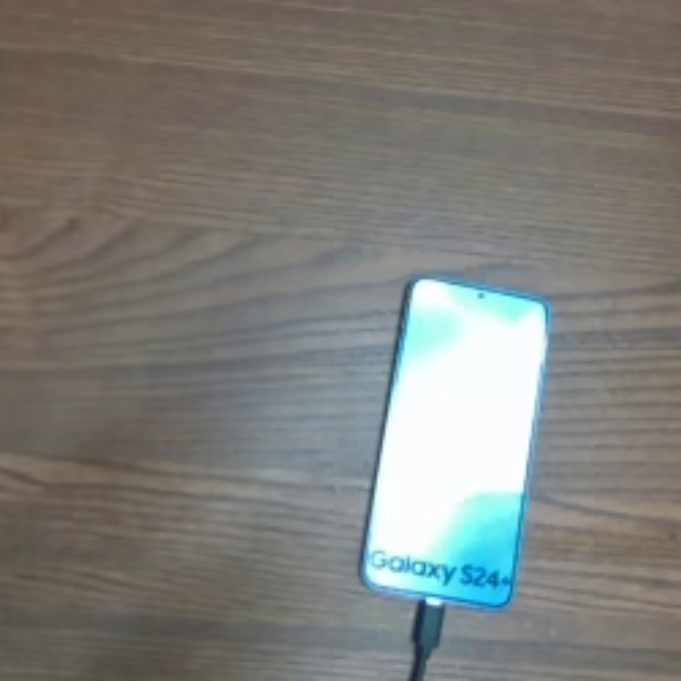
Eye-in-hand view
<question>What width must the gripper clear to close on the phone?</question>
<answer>The span of the phone from edge to edge is 7.4 cm.</answer>
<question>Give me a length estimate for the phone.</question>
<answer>A ruler laid along the phone would read about 15.6 cm.</answer>
